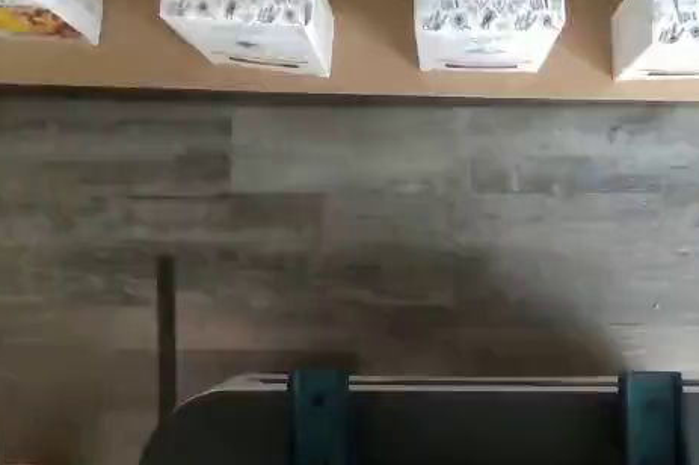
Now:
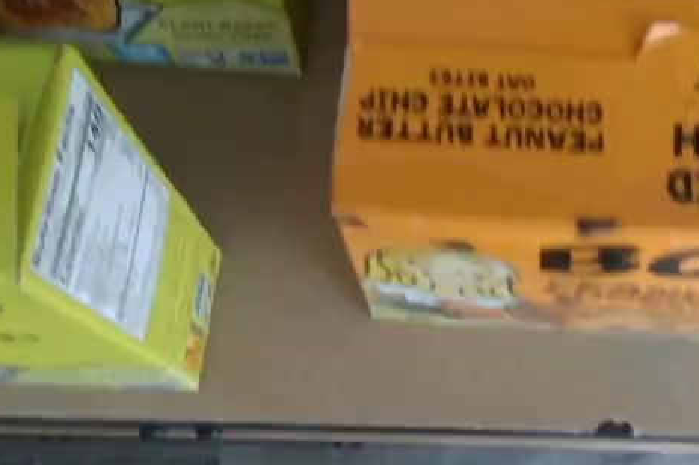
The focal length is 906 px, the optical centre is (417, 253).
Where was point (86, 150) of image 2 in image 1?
out of view
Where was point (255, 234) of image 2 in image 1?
out of view
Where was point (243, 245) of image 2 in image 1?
out of view
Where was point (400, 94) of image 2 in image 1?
out of view
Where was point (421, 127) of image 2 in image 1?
out of view
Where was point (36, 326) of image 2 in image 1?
out of view
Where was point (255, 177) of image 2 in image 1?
out of view
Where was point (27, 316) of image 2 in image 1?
out of view
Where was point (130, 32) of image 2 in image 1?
out of view
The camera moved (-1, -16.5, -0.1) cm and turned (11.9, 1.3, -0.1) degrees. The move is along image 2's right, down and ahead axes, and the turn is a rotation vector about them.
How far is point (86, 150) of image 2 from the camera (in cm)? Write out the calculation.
In image 1: out of view, so can't triangulate
Depth by eye ≈ 19.0 cm
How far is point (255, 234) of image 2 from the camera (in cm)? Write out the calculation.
In image 1: out of view, so can't triangulate
Depth by eye ≈ 31.8 cm
